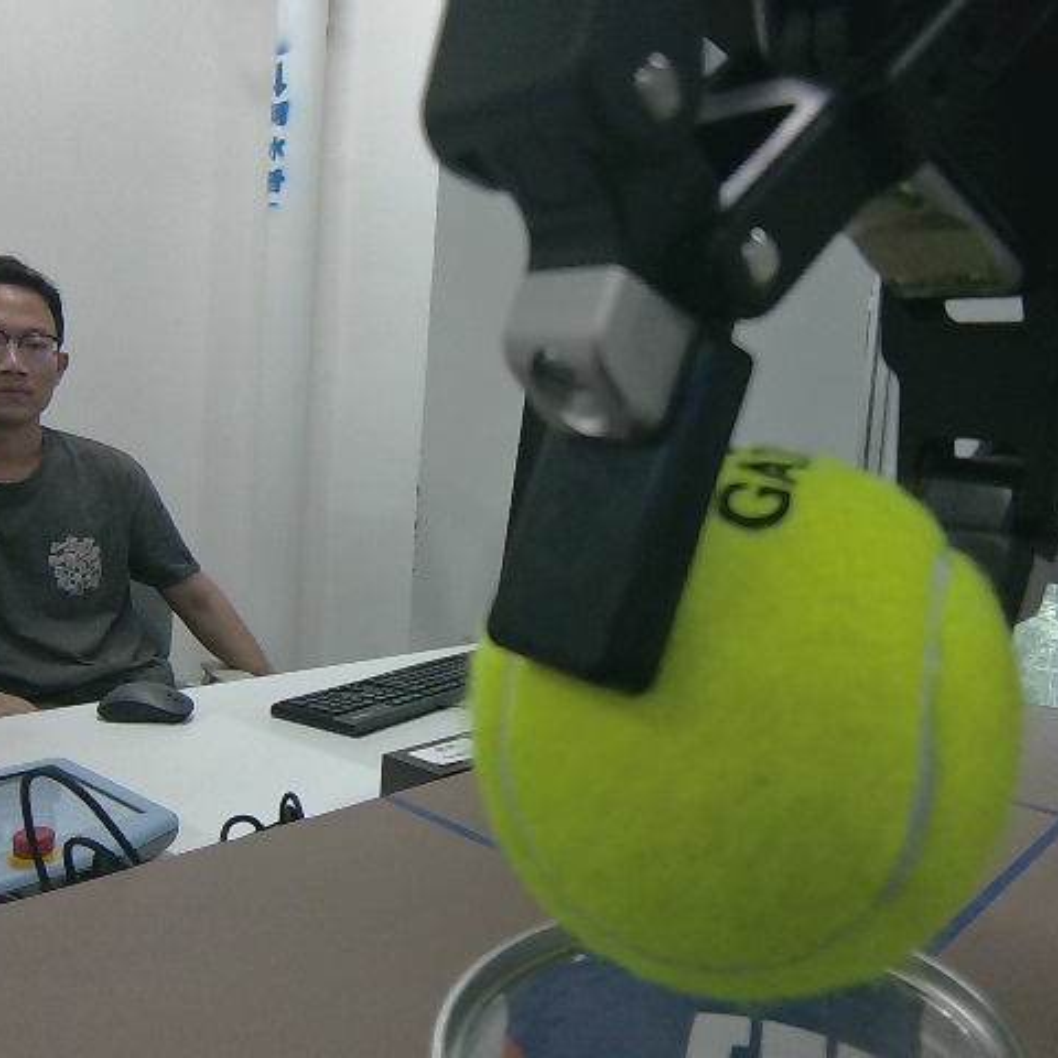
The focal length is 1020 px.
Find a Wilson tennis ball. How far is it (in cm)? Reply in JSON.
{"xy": [757, 827], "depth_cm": 11.6}
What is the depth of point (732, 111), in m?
0.115
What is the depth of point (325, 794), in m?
1.030
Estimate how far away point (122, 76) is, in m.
2.367
